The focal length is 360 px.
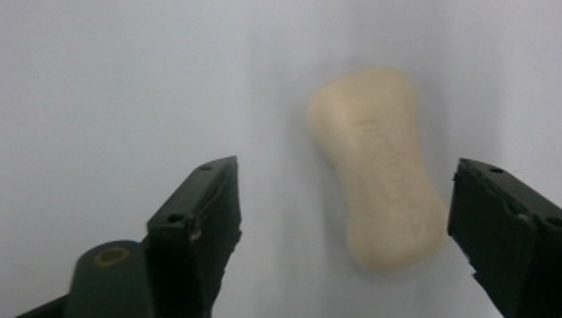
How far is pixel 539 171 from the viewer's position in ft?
0.639

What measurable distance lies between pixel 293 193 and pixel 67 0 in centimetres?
13.2

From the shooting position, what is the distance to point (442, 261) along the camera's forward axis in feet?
0.638

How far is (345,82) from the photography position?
0.157 meters

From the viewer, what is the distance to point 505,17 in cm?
18.4

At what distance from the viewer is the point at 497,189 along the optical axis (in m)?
0.080

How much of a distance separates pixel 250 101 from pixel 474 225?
0.118 meters

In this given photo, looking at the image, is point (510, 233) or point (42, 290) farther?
point (42, 290)

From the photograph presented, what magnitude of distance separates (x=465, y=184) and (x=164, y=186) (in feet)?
0.441

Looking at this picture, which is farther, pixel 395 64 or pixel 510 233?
pixel 395 64

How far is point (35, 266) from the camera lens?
0.576 feet

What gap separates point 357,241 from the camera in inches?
6.36

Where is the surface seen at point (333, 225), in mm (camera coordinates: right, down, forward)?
(28, 34, 187)

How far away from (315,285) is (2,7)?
0.190 metres

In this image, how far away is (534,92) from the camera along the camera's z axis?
190mm

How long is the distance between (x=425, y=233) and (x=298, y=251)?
6.4 cm

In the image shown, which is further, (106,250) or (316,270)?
(316,270)

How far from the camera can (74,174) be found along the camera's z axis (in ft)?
0.568

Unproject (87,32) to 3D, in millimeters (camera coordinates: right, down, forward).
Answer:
(-85, -56, 168)

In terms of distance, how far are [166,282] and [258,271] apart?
0.118 m

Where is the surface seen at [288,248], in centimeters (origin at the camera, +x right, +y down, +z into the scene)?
(0.4, 4.6, 18.6)
